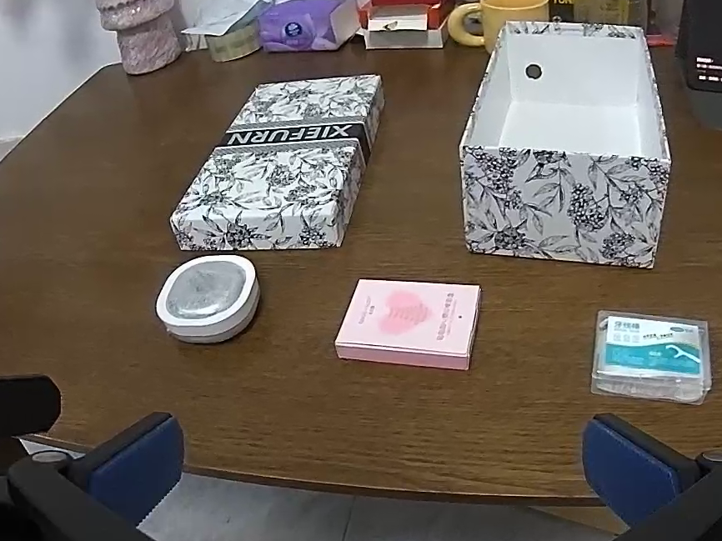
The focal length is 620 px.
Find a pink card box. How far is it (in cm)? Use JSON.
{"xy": [403, 323], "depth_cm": 43.5}
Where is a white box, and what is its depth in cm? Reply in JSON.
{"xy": [566, 153], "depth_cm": 41.0}
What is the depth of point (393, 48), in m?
0.860
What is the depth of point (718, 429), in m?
0.337
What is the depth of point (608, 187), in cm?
41.6
